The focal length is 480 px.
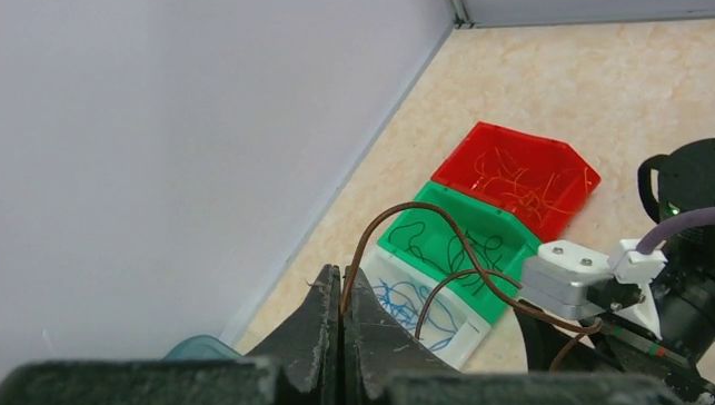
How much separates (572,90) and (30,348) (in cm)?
85.8

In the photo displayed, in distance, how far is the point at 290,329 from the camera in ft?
0.306

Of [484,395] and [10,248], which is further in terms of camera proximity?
[10,248]

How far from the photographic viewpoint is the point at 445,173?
27.23 inches

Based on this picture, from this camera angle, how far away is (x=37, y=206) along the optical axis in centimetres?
56.2

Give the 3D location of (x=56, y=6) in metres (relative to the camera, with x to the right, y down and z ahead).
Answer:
(-0.346, -0.225, 0.540)

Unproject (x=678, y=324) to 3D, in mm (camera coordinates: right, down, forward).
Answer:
(194, 74, 292)

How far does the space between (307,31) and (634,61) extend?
515 mm

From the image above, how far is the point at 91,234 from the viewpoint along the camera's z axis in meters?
0.614

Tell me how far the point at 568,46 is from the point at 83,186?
79.0cm

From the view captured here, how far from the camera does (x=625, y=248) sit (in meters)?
0.245

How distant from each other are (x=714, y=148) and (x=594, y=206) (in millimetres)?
370

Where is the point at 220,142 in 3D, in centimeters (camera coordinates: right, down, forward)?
(-20.8, -9.0, 72.4)

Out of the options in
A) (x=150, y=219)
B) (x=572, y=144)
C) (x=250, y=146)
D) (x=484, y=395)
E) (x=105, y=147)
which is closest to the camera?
(x=484, y=395)

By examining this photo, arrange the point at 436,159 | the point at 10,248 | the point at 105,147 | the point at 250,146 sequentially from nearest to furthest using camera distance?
the point at 10,248 < the point at 105,147 < the point at 250,146 < the point at 436,159

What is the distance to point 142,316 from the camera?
2.250 ft

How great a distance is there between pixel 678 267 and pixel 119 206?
61.8 cm

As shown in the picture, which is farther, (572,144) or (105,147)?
(572,144)

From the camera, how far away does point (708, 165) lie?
278 mm

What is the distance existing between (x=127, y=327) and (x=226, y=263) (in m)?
0.174

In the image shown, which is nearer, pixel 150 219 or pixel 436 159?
pixel 150 219

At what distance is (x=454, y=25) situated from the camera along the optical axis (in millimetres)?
1072

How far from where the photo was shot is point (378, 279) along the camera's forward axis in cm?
67.0
